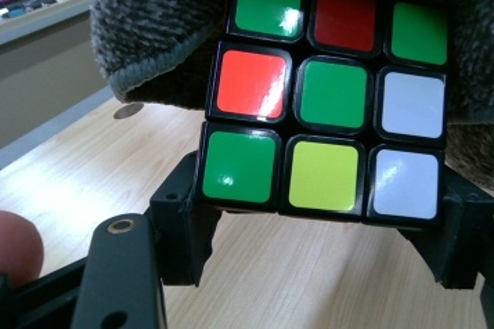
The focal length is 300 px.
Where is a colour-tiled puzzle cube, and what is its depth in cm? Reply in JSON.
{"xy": [323, 137], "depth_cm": 7.6}
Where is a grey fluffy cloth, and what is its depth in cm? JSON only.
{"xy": [154, 33], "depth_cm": 8.9}
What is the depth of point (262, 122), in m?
0.076
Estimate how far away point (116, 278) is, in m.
0.056
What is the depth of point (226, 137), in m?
0.075
